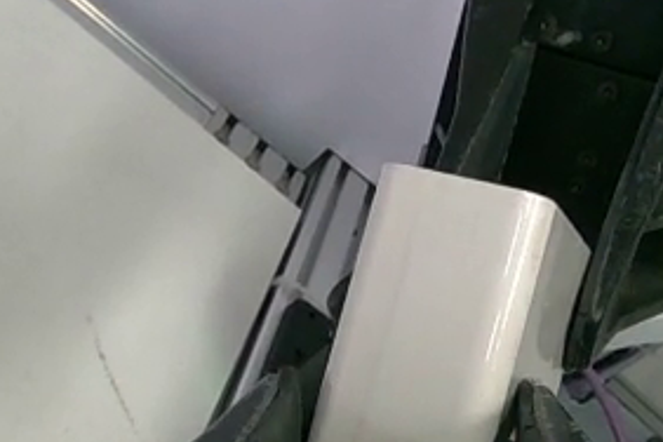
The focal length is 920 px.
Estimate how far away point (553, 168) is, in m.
0.237
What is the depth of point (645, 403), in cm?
96.4
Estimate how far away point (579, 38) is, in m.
0.226
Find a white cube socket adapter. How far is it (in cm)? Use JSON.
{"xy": [469, 271], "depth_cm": 14.0}
